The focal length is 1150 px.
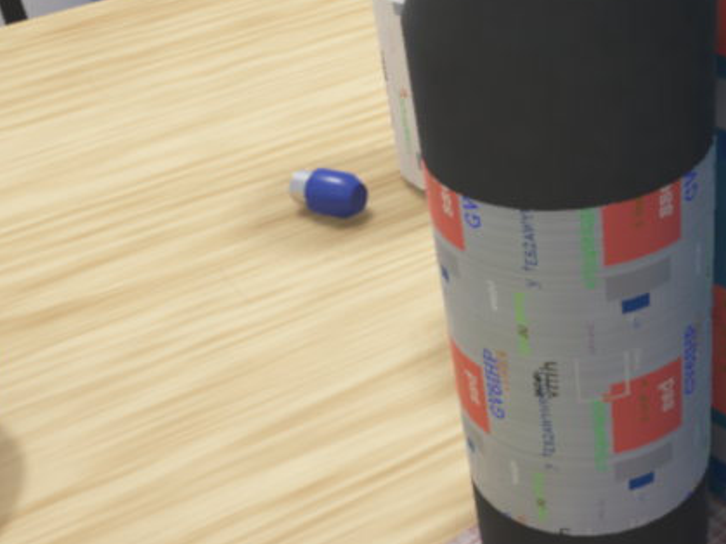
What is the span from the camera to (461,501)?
0.403 m

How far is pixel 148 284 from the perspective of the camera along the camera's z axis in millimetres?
554

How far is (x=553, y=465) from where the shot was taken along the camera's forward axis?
0.312 m

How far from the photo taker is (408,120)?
55.8 cm

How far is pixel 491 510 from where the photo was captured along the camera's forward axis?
1.130ft

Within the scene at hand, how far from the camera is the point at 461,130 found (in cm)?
26.5

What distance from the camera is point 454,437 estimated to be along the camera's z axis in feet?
1.413
